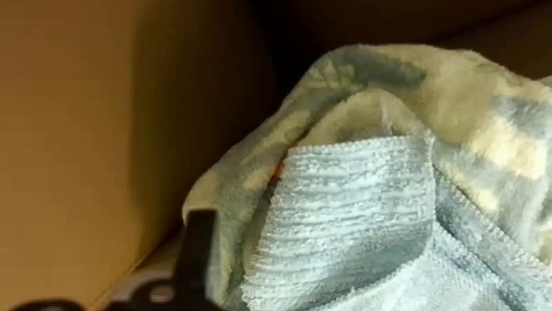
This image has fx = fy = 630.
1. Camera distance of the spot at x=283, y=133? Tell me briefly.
The z-distance from the camera to the spot at x=283, y=133 is 31.8 cm.
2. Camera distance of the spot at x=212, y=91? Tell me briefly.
The z-distance from the camera to the spot at x=212, y=91 is 42.5 cm.
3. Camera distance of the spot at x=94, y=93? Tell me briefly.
The z-distance from the camera to the spot at x=94, y=93 is 32.0 cm.
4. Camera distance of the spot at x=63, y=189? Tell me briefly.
The z-distance from the camera to the spot at x=63, y=189 is 30.2 cm.
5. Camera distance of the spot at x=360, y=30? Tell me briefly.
The z-distance from the camera to the spot at x=360, y=30 is 53.5 cm.
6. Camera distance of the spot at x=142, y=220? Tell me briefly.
The z-distance from the camera to the spot at x=142, y=220 is 34.4 cm.
